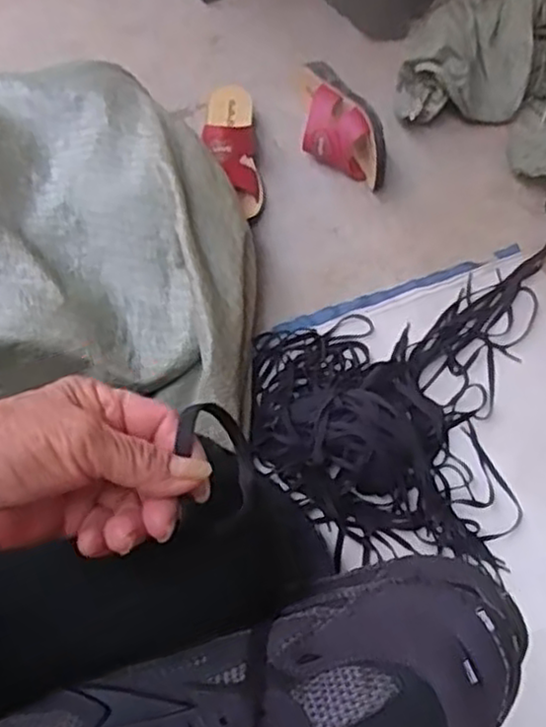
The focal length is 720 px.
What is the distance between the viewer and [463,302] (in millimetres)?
962

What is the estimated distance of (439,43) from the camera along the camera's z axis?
1.059m

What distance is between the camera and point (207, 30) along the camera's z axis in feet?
4.021

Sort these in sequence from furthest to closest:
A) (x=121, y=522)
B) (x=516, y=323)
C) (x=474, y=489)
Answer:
(x=516, y=323) > (x=474, y=489) > (x=121, y=522)

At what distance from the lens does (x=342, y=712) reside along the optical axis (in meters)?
0.292

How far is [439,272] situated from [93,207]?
0.452 meters

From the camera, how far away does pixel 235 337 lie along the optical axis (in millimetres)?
832

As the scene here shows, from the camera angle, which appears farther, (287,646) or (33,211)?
(33,211)

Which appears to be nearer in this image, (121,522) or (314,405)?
(121,522)

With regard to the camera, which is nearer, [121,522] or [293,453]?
[121,522]

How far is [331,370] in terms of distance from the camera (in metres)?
0.900

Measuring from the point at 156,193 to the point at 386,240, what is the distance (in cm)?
33.4

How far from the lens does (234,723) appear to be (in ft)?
0.956

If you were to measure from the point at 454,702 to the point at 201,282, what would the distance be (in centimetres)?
60.1

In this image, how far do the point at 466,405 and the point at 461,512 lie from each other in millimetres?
141

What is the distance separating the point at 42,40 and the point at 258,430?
2.536 feet

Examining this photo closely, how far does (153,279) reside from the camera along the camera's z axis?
2.844 feet

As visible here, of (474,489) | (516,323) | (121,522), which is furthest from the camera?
(516,323)

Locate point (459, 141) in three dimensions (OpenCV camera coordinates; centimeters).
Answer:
(27.5, -31.8, 109.6)

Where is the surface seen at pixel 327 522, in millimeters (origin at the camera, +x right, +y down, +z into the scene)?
(64, 186, 819)

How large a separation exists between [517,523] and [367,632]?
548 mm

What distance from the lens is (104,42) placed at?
123.4 centimetres

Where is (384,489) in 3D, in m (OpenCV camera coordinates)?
(0.130, 0.149, 0.821)
